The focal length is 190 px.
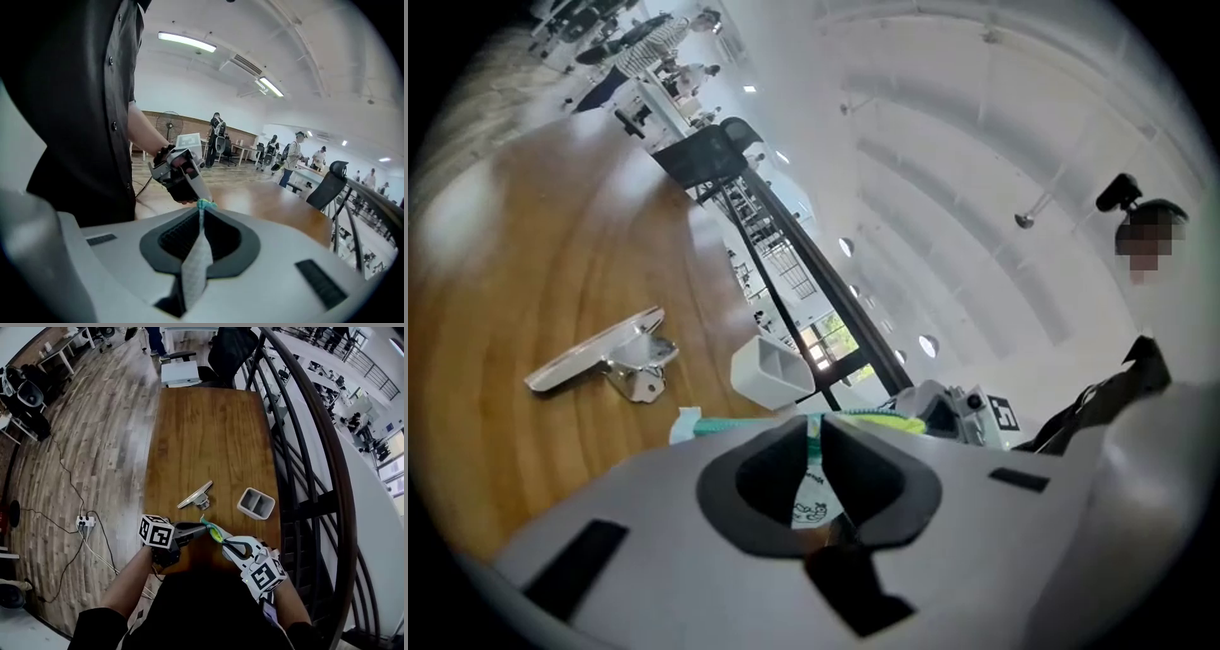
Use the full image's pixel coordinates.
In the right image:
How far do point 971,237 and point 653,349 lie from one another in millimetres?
3850

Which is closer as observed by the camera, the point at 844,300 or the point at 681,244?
the point at 681,244

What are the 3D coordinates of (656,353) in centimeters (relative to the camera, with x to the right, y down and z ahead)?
(-14.3, 3.0, 14.3)

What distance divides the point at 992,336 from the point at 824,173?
5.086 metres

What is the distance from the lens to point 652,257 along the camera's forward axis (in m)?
0.248

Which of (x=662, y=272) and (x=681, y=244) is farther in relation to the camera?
(x=681, y=244)

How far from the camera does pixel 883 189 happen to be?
3.694 meters

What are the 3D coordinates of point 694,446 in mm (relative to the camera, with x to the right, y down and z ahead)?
(-49, 51, 62)

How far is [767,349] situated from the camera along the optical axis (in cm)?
35.0

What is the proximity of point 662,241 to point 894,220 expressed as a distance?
4888 millimetres

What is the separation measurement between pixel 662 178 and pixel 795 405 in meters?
0.749

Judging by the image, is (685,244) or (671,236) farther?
(685,244)

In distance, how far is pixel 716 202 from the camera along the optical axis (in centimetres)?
362.4

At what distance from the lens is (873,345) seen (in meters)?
0.564

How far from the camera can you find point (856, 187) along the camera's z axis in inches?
169.21

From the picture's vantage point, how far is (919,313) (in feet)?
15.599

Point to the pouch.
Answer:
(813, 489)

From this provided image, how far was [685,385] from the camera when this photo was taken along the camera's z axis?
198 mm
